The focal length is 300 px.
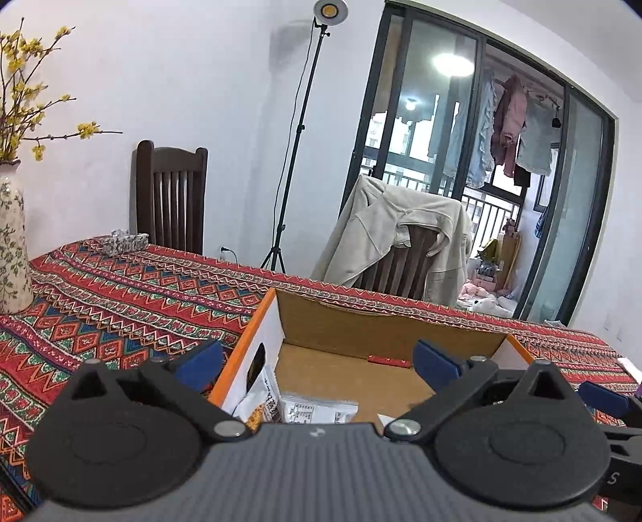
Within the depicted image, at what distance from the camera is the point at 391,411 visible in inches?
11.13

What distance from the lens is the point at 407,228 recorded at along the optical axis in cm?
110.5

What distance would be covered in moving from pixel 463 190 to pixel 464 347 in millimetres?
1819

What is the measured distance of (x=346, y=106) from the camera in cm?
165.2

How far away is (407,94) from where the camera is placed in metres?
1.72

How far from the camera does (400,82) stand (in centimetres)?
167.4

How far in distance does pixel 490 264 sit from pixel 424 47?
2.84 metres

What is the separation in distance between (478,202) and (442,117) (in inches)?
85.07

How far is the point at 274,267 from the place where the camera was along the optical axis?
5.766 feet

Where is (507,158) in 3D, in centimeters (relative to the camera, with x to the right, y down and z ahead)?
(208.0, -120.5, 266.3)

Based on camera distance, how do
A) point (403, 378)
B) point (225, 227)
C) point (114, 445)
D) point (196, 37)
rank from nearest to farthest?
point (114, 445), point (403, 378), point (196, 37), point (225, 227)

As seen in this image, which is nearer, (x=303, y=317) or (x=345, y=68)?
(x=303, y=317)

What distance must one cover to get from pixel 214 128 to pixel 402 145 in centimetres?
129.8

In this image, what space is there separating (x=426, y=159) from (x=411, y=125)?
0.846 feet

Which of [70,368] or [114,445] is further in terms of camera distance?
[70,368]

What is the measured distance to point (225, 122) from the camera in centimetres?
116.2

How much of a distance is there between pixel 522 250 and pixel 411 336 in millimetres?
3781

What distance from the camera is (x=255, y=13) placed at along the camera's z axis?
3.312 ft

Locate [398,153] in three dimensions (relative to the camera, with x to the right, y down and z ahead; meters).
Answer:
(0.544, -0.771, 1.887)

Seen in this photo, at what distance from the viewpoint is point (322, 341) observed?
0.37m

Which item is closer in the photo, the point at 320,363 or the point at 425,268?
the point at 320,363

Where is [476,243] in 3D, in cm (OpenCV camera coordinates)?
(215.0, -32.9, 367.0)

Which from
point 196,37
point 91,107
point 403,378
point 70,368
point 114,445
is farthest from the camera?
point 196,37
